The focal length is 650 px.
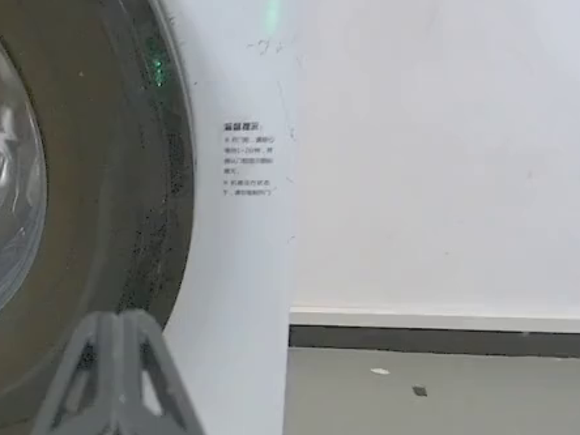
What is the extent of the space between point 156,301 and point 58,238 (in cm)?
7.6

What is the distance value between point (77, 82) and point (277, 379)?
0.251m

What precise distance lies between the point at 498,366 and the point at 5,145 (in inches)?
33.13

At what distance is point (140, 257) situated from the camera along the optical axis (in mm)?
378

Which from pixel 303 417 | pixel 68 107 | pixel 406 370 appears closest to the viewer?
pixel 68 107

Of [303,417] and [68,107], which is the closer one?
[68,107]

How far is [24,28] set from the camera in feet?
1.135

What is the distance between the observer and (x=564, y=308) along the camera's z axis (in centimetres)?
104.6

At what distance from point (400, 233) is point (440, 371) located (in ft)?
0.730

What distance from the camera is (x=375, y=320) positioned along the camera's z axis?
103.8 centimetres

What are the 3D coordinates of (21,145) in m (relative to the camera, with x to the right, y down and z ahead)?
(-0.184, -0.053, 0.426)

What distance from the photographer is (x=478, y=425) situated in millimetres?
922

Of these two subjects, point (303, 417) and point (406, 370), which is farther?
point (406, 370)

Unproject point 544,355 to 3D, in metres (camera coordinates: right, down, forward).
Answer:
(0.372, 0.213, 1.081)

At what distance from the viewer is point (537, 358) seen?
107.5 centimetres

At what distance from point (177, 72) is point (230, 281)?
152mm

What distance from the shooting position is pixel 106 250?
1.250 ft

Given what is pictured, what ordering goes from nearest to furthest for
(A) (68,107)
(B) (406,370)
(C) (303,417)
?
(A) (68,107)
(C) (303,417)
(B) (406,370)

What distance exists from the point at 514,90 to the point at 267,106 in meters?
0.613

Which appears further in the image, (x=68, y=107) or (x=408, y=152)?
(x=408, y=152)

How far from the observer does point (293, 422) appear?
892 mm

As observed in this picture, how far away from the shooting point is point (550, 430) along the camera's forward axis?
0.919 meters

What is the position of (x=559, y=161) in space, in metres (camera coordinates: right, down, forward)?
(0.338, -0.068, 0.967)
